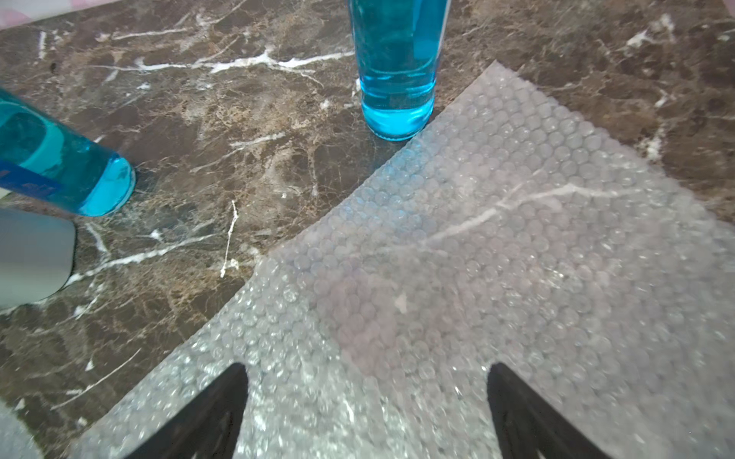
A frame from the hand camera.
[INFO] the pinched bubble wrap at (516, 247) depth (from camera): 17.2 cm
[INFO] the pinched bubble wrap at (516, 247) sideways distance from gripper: Right by 10.0 cm
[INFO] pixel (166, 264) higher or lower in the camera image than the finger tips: Higher
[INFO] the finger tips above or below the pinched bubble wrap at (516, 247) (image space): Below
